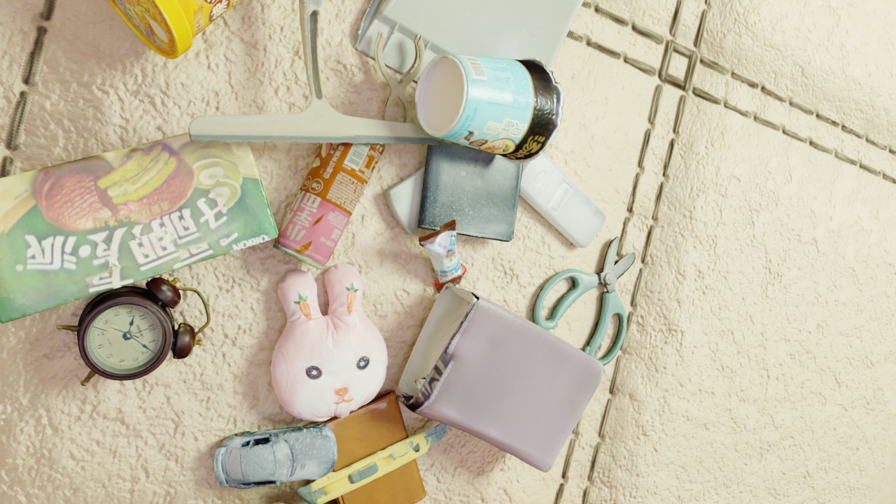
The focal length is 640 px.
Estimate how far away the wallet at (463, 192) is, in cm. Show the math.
Opposite edges: (422, 184), (518, 198)
Physical size ≈ 10.7 cm
Size in pixels = √((518 − 422)² + (198 − 184)²) = 97 px
Distance = focal length × physical size / size in pixels = 640 × 10.7 / 97 = 70.6 cm
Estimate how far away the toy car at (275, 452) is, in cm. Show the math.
Opposite edges: (214, 464), (337, 450)
Physical size ≈ 12.4 cm
Size in pixels = √((337 − 214)² + (464 − 450)²) = 124 px
Distance = focal length × physical size / size in pixels = 640 × 12.4 / 124 = 64.0 cm
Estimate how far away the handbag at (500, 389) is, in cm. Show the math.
Opposite edges: (416, 339), (579, 420)
Physical size ≈ 20.3 cm
Size in pixels = √((579 − 416)² + (420 − 339)²) = 182 px
Distance = focal length × physical size / size in pixels = 640 × 20.3 / 182 = 71.4 cm
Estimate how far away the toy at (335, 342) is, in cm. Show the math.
Opposite edges: (328, 267), (328, 420)
Physical size ≈ 15.7 cm
Size in pixels = 420 − 267 = 153 px
Distance = focal length × physical size / size in pixels = 640 × 15.7 / 153 = 65.7 cm
